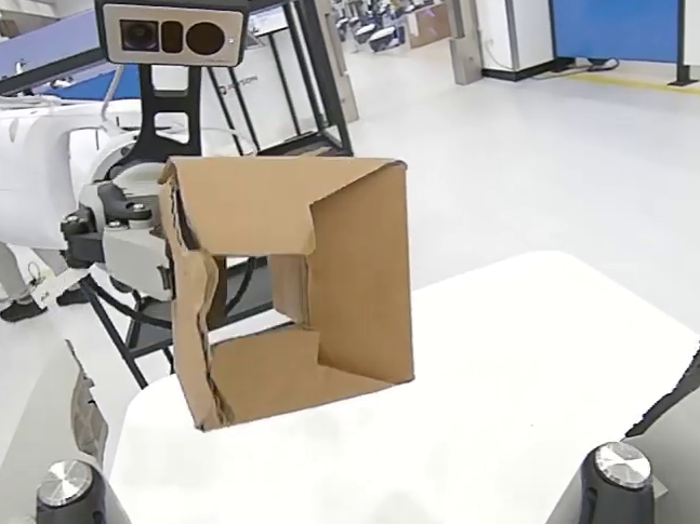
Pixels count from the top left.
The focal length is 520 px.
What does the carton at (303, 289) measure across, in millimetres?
approx. 79 mm
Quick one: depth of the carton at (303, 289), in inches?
approx. 7.0 in
